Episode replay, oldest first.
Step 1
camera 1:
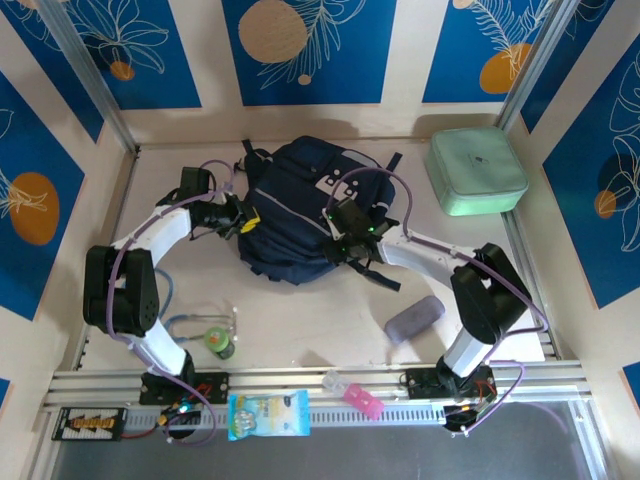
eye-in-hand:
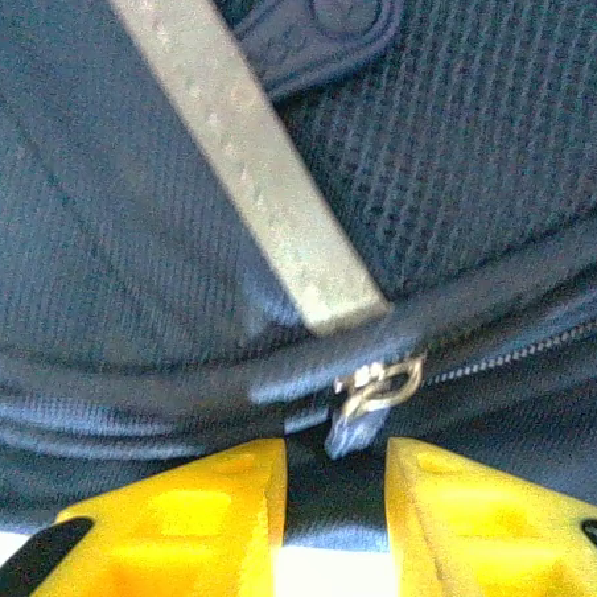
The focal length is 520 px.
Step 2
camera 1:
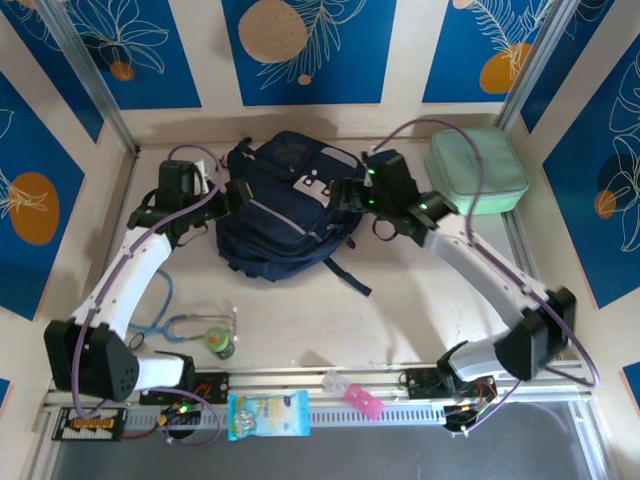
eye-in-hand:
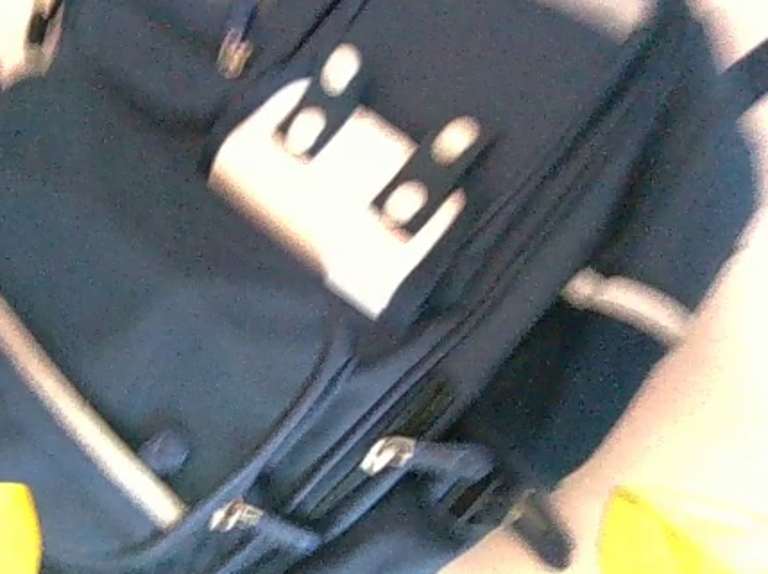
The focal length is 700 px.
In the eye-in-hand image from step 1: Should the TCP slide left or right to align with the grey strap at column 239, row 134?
left
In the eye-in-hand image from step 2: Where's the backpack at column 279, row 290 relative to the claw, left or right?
left
